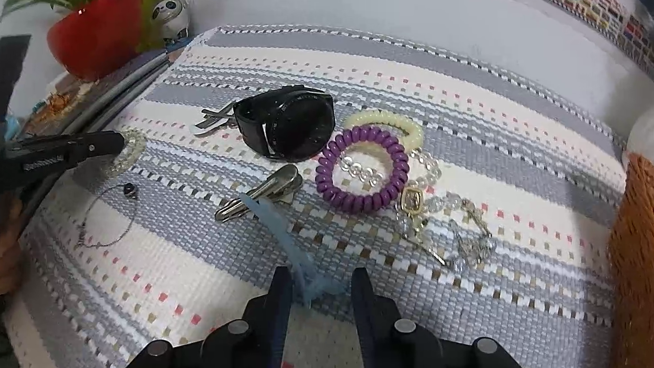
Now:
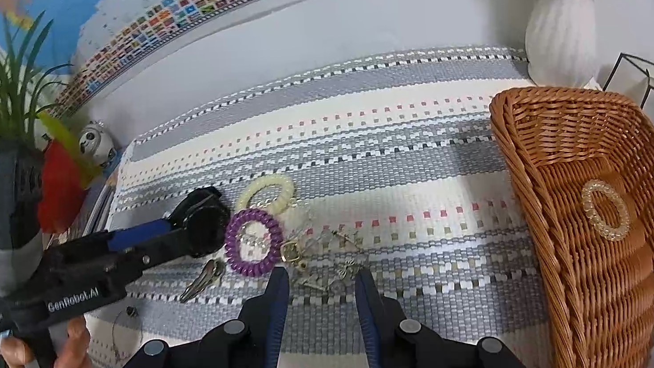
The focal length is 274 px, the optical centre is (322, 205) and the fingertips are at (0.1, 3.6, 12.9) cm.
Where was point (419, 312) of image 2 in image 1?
[520, 324]
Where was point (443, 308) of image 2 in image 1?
[546, 329]
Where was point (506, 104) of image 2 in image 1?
[640, 164]
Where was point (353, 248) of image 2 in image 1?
[476, 229]
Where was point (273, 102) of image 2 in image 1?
[402, 56]
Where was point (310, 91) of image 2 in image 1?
[443, 66]
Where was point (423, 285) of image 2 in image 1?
[535, 298]
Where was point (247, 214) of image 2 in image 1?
[369, 133]
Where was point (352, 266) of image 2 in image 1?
[478, 247]
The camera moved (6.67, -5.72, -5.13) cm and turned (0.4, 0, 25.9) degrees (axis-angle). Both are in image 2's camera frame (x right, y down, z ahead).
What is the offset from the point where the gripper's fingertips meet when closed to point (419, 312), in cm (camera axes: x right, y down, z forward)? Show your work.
In image 1: (520, 324)
Lens distortion: too large to triangulate
Depth ≈ 15.7 cm
Right of the camera ≈ 6.1 cm
Down from the camera ≈ 6.8 cm
Offset = (right, down, depth) - fingertips = (6.1, 6.8, 15.7) - (0.1, 3.6, 12.9) = (6.0, 3.2, 2.8) cm
Would the fingertips close on that exact spot? no
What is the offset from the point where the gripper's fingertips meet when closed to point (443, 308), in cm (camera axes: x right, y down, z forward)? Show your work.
In image 1: (546, 329)
Lens distortion: too large to triangulate
Depth ≈ 15.3 cm
Right of the camera ≈ 7.7 cm
Down from the camera ≈ 6.5 cm
Offset = (right, down, depth) - fingertips = (7.7, 6.5, 15.3) - (0.1, 3.6, 12.9) = (7.6, 2.9, 2.4) cm
Would the fingertips close on that exact spot? no
